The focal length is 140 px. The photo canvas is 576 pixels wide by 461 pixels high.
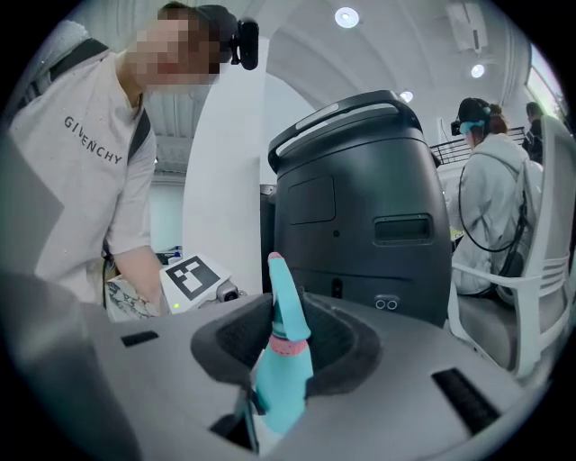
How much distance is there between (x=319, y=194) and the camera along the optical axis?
1.148ft

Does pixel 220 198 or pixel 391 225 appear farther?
pixel 220 198

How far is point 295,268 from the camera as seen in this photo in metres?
0.399

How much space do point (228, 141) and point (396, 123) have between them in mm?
498

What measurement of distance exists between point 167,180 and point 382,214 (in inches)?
170.07

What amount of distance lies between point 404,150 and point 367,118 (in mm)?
130

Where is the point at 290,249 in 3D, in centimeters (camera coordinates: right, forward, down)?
(0.8, 42.0, 6.6)

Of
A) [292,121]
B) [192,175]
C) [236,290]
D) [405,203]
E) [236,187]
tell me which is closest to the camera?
[236,290]

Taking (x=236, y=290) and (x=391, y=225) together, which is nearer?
(x=236, y=290)

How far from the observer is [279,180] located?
483 mm

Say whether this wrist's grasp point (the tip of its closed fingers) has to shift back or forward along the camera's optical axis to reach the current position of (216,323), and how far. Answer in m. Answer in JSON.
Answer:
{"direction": "back", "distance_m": 0.050}

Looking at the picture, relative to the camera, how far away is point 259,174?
462 millimetres

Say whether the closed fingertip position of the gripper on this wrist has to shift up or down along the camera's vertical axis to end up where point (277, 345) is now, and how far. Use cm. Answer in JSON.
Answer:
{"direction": "down", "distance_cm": 4.7}

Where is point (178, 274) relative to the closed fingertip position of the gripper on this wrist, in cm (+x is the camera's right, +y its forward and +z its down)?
(-12.4, 2.7, 0.2)

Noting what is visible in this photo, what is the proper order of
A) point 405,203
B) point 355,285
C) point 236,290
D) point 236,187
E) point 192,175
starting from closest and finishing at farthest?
point 236,290
point 405,203
point 355,285
point 192,175
point 236,187

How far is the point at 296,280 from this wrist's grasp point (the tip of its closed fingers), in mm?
306

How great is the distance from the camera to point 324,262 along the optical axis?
0.335 meters

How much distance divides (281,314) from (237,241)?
345 mm

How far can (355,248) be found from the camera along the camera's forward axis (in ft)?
0.936

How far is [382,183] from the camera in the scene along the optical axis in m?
0.254

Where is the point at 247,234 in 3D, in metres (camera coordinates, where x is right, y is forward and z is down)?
(-0.127, 0.425, 0.018)

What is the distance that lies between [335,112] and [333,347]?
1.334 feet

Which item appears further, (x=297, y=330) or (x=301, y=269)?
(x=301, y=269)

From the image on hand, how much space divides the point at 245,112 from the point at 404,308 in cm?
78.8

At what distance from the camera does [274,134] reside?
5.447ft

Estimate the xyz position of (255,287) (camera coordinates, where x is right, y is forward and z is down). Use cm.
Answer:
(-10.8, 42.5, 19.6)

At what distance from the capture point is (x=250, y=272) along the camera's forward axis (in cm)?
42.1
